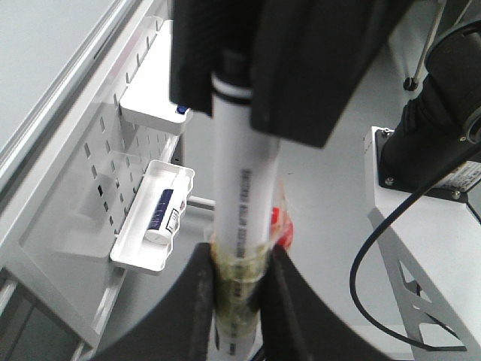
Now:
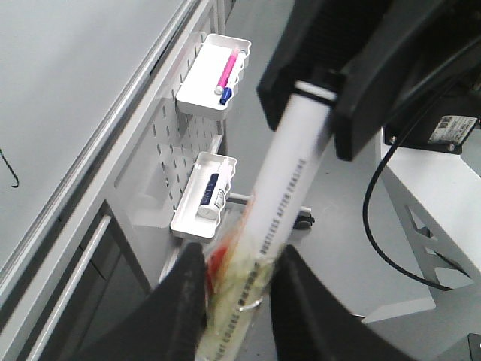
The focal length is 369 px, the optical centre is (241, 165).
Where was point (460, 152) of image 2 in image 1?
[465, 200]
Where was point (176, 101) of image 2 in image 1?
[121, 108]
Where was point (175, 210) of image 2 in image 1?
[117, 234]
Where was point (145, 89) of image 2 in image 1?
[73, 99]
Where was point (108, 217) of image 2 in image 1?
[10, 285]
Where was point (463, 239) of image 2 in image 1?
[461, 305]
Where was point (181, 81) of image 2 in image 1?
[127, 81]
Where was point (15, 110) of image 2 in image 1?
out of view
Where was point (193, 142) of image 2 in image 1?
[142, 149]
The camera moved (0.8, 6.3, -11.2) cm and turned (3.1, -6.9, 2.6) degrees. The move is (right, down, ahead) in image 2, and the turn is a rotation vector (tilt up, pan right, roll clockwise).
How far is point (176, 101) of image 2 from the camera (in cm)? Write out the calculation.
Match in image 1: (121, 108)
Lens distortion: small
Corrected for the turn = (121, 108) rotated by (-3.1, 6.9, -2.6) degrees = (167, 134)
Shift in y = 134 - 101 = 33 px
Pixels from centre = 134 - 165 = -31 px
Depth = (focal length * move down - pixels from centre * move ahead) / shift = (369 * 6.3 - (-31) * (-11.2)) / 33 = (2324.7 - 347.2) / 33 = 1977.5 / 33 = 59.9 cm
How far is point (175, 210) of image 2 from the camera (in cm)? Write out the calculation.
Match in image 1: (117, 234)
Lens distortion: small
Corrected for the turn = (117, 234) rotated by (-3.1, 6.9, -2.6) degrees = (167, 257)
Shift in y = 257 - 210 = 47 px
Pixels from centre = 257 - 165 = 92 px
Depth = (focal length * move down - pixels from centre * move ahead) / shift = (369 * 6.3 - 92 * (-11.2)) / 47 = (2324.7 - (-1030.4)) / 47 = 3355.1 / 47 = 71.4 cm
